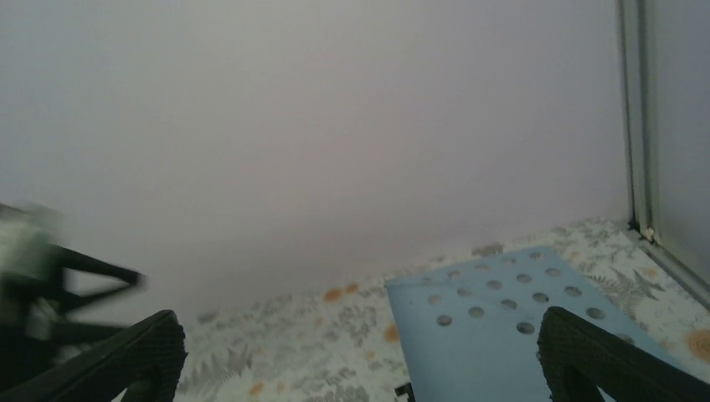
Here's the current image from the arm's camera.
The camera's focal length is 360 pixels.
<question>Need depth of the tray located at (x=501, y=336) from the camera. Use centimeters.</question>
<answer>Around 47.6 centimeters</answer>
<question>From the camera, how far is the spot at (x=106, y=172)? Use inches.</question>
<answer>Around 25.8 inches</answer>
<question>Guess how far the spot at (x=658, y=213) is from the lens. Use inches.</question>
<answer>Around 21.9 inches</answer>
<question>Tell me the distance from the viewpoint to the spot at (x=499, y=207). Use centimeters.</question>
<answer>Around 61.8 centimeters</answer>
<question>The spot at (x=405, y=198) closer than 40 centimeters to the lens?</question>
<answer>No</answer>
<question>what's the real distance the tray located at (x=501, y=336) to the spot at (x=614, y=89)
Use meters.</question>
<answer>Around 0.389 meters</answer>
